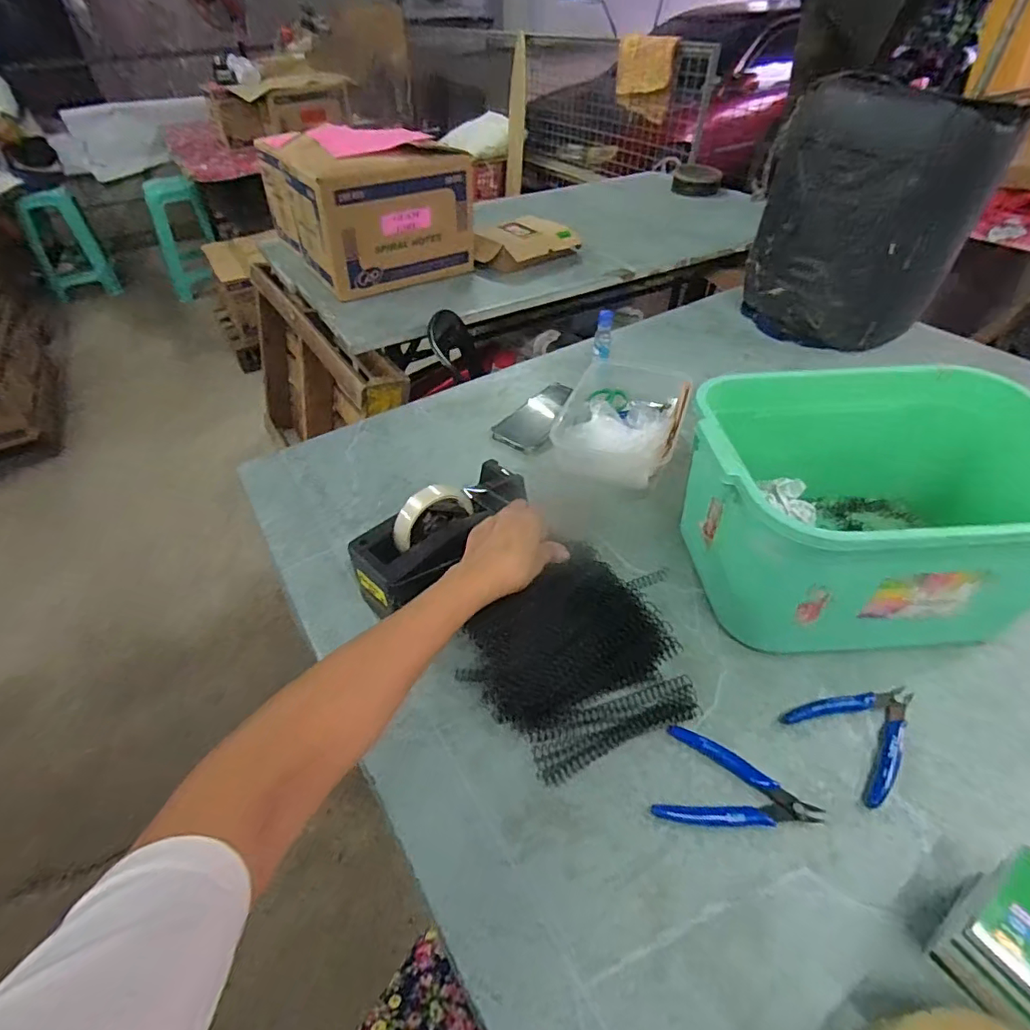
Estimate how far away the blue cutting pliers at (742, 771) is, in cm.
43.6
